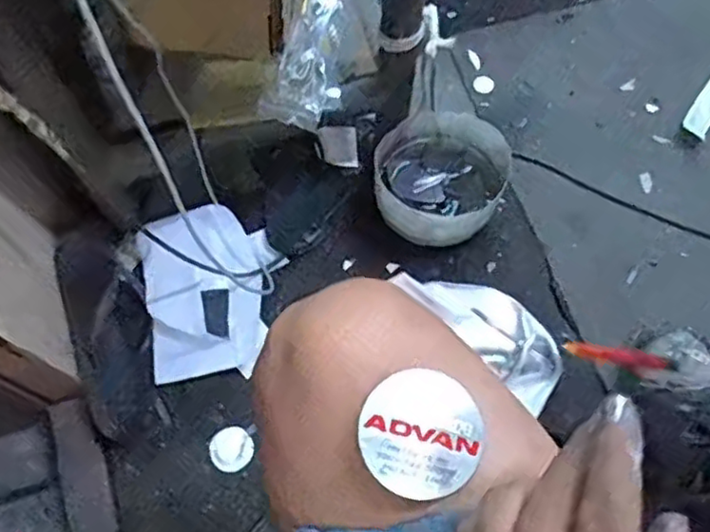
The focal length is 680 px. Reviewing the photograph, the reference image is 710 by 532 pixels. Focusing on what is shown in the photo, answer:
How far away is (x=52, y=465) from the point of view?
28.56 inches

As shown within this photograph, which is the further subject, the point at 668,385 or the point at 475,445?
the point at 668,385

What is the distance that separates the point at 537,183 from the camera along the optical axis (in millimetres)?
867

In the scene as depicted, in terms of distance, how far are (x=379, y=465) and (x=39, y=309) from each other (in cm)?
48.5

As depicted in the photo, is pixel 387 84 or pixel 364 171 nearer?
pixel 387 84

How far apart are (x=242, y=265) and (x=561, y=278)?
39.2 cm

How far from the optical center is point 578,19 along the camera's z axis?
3.130 feet

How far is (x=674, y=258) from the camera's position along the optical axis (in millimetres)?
843

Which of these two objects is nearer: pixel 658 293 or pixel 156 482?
pixel 156 482

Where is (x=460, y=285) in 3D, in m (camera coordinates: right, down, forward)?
(0.124, 0.023, 0.797)

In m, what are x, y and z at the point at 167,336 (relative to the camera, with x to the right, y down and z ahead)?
(-0.215, 0.081, 0.771)

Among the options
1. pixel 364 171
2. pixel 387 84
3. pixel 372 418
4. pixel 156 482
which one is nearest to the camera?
pixel 372 418

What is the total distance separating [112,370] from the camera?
29.39 inches

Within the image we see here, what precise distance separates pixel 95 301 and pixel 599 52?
75.8cm

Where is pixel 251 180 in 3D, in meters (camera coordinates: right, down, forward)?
(-0.127, -0.105, 0.827)

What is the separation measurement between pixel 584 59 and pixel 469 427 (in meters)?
0.785

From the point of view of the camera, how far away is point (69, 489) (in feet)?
2.354

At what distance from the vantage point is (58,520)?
710 mm

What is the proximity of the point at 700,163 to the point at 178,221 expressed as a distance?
2.266 ft

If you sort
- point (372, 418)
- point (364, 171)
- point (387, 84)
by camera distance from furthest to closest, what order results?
point (364, 171)
point (387, 84)
point (372, 418)

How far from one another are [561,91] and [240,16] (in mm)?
480

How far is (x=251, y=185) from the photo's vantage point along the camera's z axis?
82.6 cm

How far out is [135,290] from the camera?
31.78 inches
